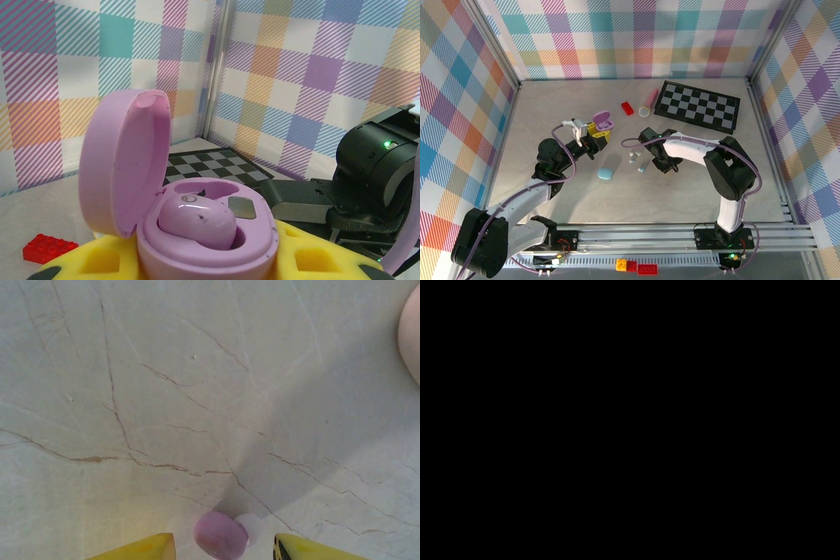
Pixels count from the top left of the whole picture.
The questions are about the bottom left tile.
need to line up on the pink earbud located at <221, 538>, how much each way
left: 1 mm and up: 3 mm
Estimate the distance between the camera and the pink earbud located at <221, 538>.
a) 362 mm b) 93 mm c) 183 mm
b) 93 mm
